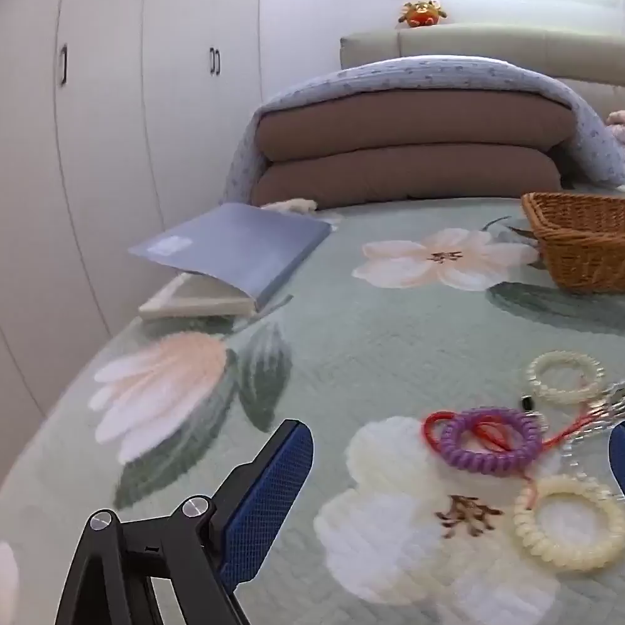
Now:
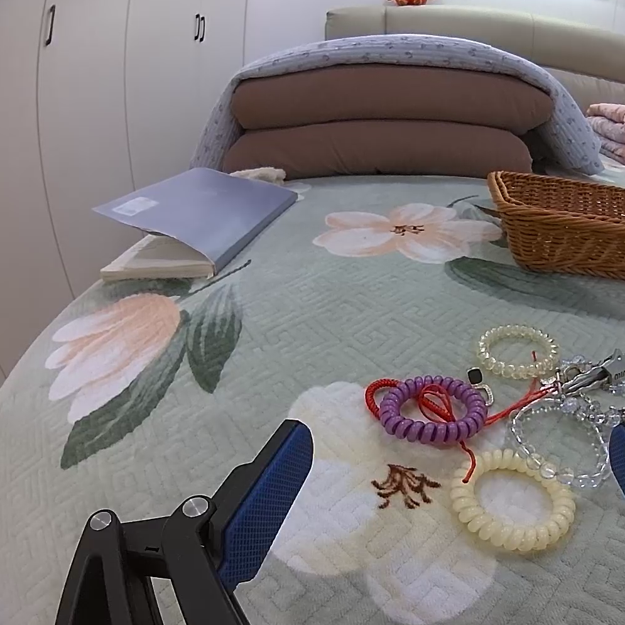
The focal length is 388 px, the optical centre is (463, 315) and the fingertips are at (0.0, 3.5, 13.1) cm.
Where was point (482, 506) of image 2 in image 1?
[543, 530]
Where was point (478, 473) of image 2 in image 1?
[538, 499]
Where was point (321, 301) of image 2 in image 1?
[370, 335]
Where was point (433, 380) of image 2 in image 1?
[488, 410]
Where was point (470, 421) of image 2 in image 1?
[527, 449]
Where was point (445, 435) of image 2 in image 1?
[505, 464]
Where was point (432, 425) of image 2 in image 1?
[492, 456]
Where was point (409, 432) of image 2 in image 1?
[470, 464]
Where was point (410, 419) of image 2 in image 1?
[470, 451]
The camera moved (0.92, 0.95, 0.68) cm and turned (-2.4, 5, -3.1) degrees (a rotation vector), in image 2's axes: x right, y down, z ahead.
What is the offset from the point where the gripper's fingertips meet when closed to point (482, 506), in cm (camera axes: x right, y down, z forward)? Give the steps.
Match in image 1: (543, 530)
Lens distortion: too large to triangulate
Estimated depth ≈ 15.5 cm
Right of the camera ≈ 0.8 cm
Down from the camera ≈ 8.4 cm
From the fingertips = (right, down, depth) - fingertips = (0.8, 8.4, 15.5) - (0.0, 3.5, 13.1) = (0.8, 4.9, 2.4) cm
Would closing now pinch that exact spot? no
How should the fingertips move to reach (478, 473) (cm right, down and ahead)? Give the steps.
Match in image 1: (538, 499)
Lens distortion: too large to triangulate
Estimated depth ≈ 16.9 cm
Right of the camera ≈ 0.7 cm
Down from the camera ≈ 7.3 cm
From the fingertips = (right, down, depth) - fingertips = (0.7, 7.3, 16.9) - (0.0, 3.5, 13.1) = (0.7, 3.8, 3.8) cm
Would closing now pinch that exact spot? no
